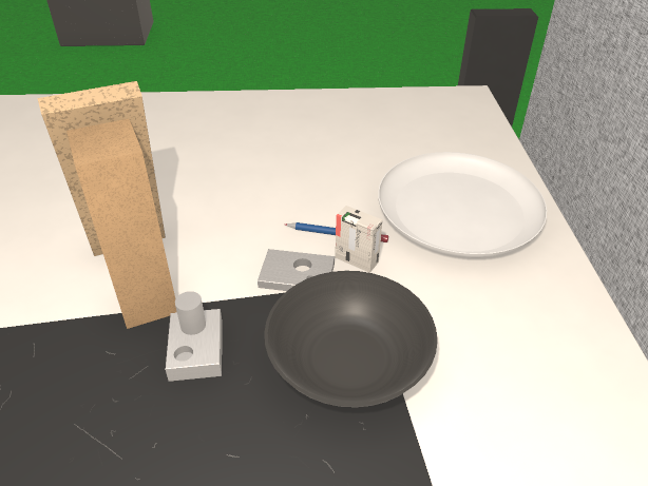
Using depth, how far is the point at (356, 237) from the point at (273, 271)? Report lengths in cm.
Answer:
9.4 centimetres
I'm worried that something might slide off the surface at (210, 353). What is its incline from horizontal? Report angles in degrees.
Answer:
0 deg
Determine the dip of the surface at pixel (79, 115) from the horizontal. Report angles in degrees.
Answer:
72 deg
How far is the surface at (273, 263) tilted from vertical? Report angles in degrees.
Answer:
90 deg
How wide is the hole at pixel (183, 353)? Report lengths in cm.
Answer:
1.7 centimetres
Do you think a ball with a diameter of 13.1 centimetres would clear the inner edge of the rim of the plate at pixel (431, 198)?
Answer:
yes
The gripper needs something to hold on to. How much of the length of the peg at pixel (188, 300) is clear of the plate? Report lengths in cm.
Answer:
3.4 centimetres
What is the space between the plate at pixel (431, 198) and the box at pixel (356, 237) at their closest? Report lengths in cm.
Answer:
4.0 centimetres
